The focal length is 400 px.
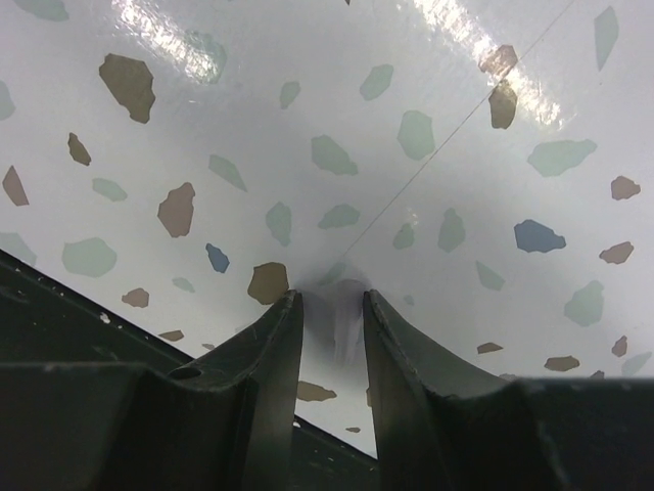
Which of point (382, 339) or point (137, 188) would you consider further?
point (137, 188)

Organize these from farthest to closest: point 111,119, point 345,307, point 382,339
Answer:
1. point 345,307
2. point 111,119
3. point 382,339

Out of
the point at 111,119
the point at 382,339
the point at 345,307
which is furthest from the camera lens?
the point at 345,307

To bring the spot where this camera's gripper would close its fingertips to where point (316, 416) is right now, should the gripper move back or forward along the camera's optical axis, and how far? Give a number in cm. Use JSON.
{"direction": "forward", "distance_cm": 3.2}

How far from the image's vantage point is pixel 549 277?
0.15 m

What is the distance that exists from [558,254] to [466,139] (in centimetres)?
5.5

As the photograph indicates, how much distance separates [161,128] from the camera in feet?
0.41

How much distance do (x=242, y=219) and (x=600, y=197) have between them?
12.1 centimetres

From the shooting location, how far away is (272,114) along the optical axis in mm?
123

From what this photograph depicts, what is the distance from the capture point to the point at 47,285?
151 mm

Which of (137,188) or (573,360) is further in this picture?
(573,360)

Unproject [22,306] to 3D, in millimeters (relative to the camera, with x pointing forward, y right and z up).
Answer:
(153, -121, -21)

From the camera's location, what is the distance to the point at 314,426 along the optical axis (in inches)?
7.24

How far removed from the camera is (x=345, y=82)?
0.388 ft

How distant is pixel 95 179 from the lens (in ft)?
0.44

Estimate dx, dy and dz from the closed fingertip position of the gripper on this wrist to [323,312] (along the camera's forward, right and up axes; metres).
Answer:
(0.006, -0.003, -0.005)

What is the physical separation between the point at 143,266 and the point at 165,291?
12 mm

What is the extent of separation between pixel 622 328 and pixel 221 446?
0.16 metres

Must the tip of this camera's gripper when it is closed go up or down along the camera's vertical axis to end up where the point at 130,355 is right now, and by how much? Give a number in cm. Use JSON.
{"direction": "down", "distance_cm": 2.5}

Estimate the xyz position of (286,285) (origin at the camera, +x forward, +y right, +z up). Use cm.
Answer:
(15.0, -1.8, -1.3)

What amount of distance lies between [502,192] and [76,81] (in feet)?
0.45

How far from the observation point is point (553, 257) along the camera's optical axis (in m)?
0.14

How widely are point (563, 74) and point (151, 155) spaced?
0.13 metres

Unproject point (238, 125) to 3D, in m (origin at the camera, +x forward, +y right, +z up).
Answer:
(0.124, -0.030, 0.039)

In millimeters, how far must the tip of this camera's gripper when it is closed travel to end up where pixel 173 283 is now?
60

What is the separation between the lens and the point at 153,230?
141 mm
